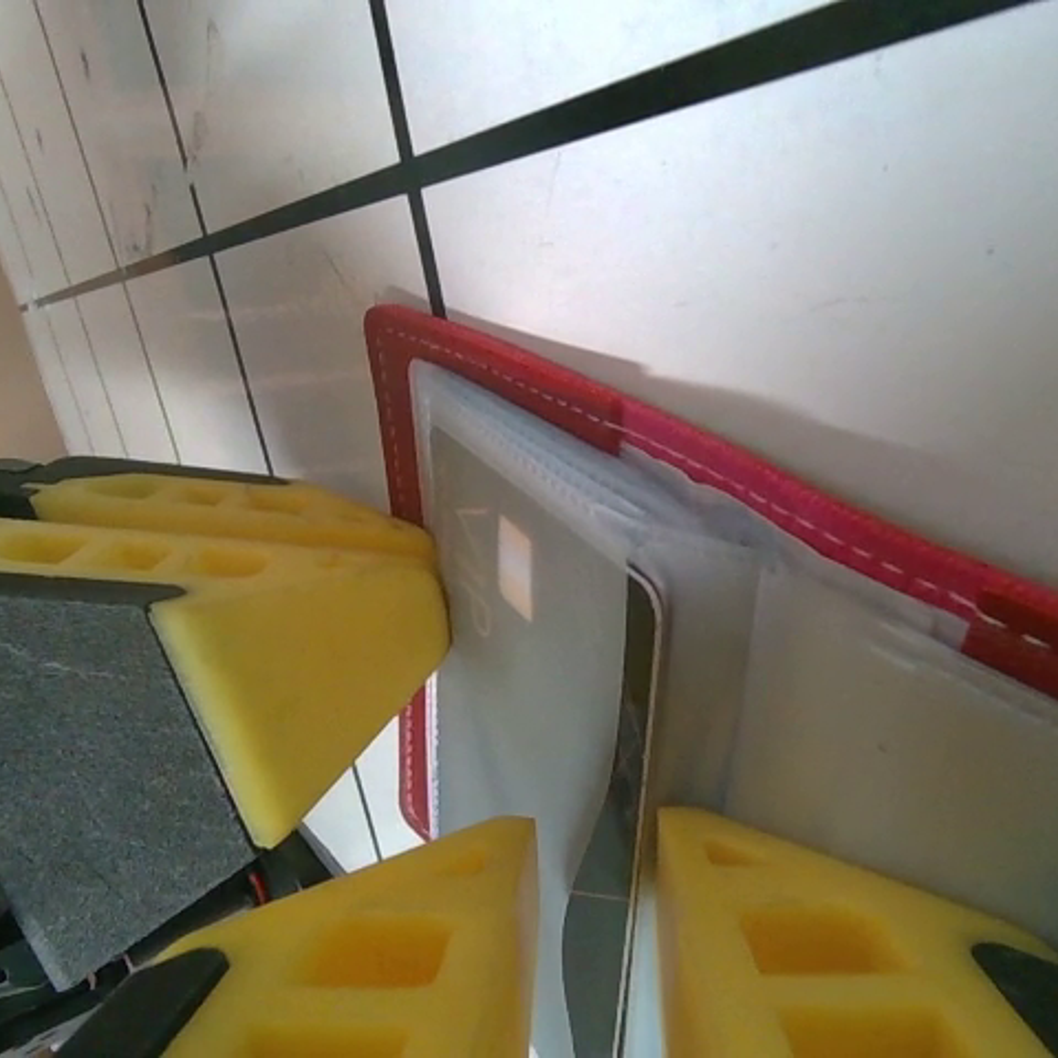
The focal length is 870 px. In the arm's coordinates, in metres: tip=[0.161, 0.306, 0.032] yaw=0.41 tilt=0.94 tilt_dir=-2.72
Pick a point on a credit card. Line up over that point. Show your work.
Credit card: pixel (541, 704)
Going straight down, the gripper lands at: (614, 846)
Error right in the picture ≈ -0.019 m
Error up in the picture ≈ 0.006 m
Picture right, in the arm's axes = (cos(yaw), sin(yaw)) = (cos(0.41), sin(0.41)) = (0.917, 0.399)
Picture up, in the arm's axes = (-sin(yaw), cos(yaw)) = (-0.399, 0.917)
Move = error right × picture right + error up × picture up = -0.019 × (0.917, 0.399) + 0.006 × (-0.399, 0.917) = (-0.020, -0.002) m
Target = tip + move = (0.161, 0.306) + (-0.020, -0.002) = (0.141, 0.304) m
Length of the move = √((-0.020)² + (-0.002)²) = 0.02010 m
Lined up before the move (within 0.02 m)? 0.02010 ≥ 0.02, so no
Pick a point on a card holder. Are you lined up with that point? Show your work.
Card holder: pixel (794, 499)
Going straight down, the gripper lands at: (614, 846)
Error right in the picture ≈ 0.009 m
Error up in the picture ≈ 0.040 m
Picture right, in the arm's axes = (cos(yaw), sin(yaw)) = (cos(0.41), sin(0.41)) = (0.917, 0.399)
Picture up, in the arm's axes = (-sin(yaw), cos(yaw)) = (-0.399, 0.917)
Move = error right × picture right + error up × picture up = 0.009 × (0.917, 0.399) + 0.040 × (-0.399, 0.917) = (-0.008, 0.040) m
Target = tip + move = (0.161, 0.306) + (-0.008, 0.040) = (0.153, 0.346) m
Length of the move = √((-0.008)² + 0.040²) = 0.041 m
Lined up (within 0.02 m)? 0.041 ≥ 0.02, so no
